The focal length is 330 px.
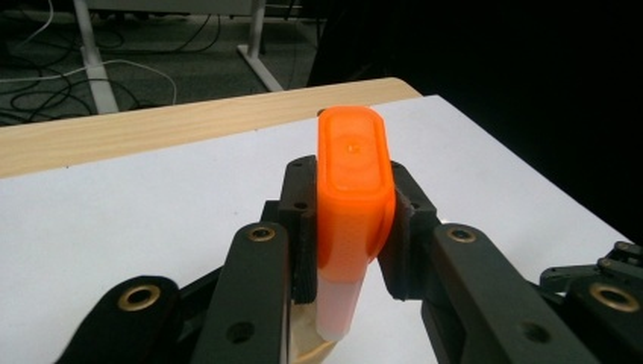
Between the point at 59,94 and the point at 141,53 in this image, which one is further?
the point at 141,53

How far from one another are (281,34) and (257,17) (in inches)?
19.10

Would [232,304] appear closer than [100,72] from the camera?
Yes

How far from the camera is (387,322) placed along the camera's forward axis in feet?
0.94

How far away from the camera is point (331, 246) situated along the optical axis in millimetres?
89

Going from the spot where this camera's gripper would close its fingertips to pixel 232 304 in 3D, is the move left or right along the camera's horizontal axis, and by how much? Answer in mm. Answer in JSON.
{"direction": "left", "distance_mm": 24}

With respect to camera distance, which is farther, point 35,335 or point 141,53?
point 141,53

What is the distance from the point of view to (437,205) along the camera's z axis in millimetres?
409

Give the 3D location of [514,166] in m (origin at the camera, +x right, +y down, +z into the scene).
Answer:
(0.309, -0.026, 0.523)

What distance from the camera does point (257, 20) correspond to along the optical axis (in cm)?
160.2

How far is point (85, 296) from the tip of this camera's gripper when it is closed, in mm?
236

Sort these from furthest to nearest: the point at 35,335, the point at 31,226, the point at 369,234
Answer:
the point at 31,226
the point at 35,335
the point at 369,234

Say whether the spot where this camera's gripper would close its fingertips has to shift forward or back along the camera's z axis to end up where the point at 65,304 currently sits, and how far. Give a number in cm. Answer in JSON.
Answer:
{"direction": "forward", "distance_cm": 12.0}

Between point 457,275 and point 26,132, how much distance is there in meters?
0.45

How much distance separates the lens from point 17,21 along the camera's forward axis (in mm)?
1487

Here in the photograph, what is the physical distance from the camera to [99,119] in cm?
38.8

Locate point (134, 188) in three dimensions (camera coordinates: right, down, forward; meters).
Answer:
(-0.178, 0.006, 0.312)

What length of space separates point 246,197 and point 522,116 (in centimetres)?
89.1

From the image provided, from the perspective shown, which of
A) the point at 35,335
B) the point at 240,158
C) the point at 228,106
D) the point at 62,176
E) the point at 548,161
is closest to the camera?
the point at 35,335

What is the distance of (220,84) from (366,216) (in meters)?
1.62

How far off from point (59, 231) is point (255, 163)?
188mm

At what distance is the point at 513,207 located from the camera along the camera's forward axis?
0.45 m

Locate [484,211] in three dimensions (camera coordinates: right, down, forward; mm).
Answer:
(211, 38, 425)

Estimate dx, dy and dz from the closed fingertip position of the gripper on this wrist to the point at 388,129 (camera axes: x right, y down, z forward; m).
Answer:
(0.092, -0.081, 0.385)

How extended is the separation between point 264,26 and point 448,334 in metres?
2.27

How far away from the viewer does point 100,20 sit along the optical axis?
5.401ft

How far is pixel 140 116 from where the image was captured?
40.9cm
